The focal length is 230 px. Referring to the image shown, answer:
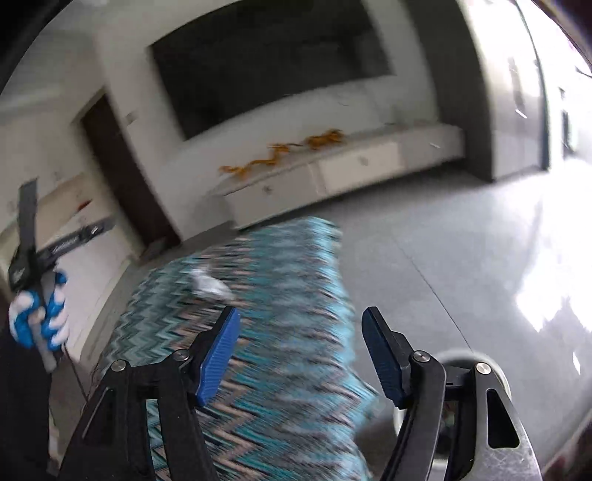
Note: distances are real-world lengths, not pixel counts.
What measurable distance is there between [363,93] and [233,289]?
5.293 feet

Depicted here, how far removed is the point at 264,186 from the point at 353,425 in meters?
1.346

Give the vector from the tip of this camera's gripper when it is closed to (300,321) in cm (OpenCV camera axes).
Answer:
(0.0, 6.3, 18.7)

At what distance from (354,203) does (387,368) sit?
152.5 centimetres

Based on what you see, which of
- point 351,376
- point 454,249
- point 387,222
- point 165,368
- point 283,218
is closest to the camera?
point 165,368

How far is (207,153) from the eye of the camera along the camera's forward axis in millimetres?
1438

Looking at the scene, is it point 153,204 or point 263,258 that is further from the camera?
point 153,204

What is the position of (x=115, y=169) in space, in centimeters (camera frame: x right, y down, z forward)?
(-208.7, -93.3, 183.7)

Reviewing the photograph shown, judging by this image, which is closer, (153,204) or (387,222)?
(387,222)

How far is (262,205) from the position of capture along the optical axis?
1.441m

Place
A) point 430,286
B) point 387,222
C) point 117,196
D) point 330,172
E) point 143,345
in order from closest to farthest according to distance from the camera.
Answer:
point 143,345, point 430,286, point 387,222, point 330,172, point 117,196

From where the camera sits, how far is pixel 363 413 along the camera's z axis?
0.239 meters

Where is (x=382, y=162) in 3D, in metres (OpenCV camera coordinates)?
(0.539, -0.582, 1.357)

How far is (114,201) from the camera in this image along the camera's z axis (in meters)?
2.041

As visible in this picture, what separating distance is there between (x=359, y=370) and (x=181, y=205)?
1.695 meters

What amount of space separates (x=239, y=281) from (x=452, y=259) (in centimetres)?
89.7

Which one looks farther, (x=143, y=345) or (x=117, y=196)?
(x=117, y=196)

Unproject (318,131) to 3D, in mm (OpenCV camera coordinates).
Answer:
(128, -841, 1451)

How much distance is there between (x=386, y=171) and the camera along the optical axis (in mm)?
1391

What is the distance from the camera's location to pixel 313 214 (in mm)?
1567

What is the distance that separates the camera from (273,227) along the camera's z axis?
1.830 ft

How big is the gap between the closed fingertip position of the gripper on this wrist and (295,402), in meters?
0.164

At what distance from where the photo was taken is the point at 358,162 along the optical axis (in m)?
1.348

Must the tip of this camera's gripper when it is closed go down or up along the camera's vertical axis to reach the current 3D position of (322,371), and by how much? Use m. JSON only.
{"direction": "down", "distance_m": 0.106}

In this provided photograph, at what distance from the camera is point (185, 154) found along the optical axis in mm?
1420

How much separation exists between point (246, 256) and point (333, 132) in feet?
4.042

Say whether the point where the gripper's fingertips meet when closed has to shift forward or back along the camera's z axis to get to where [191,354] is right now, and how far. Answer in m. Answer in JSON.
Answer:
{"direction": "back", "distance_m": 0.055}
